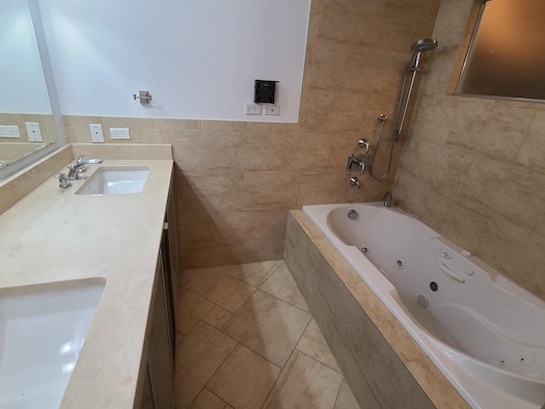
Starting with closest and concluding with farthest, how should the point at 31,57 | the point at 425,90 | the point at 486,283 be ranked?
the point at 31,57, the point at 486,283, the point at 425,90

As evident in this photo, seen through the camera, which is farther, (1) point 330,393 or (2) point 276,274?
(2) point 276,274

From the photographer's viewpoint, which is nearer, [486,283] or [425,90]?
[486,283]

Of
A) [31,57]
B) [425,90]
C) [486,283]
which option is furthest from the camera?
[425,90]

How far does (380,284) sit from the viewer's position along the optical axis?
1.38 metres

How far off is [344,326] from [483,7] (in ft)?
7.06

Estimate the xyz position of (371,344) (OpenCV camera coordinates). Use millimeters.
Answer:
(448, 631, 1245)

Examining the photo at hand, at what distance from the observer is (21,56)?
1.20 meters

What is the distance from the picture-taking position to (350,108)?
6.47 ft

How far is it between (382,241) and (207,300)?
58.3 inches

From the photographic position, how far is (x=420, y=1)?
1770 millimetres

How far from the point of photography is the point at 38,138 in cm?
133

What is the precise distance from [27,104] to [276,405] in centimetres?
192

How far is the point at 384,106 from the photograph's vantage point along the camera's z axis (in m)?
2.03

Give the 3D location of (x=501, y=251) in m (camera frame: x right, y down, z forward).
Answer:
(1.34, 0.27, 1.58)

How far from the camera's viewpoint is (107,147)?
1676 mm

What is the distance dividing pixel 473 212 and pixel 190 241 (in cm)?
203

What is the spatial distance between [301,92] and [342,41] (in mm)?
433

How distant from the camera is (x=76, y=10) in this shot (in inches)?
54.1

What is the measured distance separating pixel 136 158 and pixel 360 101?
1.68 metres

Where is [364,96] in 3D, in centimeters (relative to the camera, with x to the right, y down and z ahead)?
(70, -83, 196)

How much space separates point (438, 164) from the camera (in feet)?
6.36
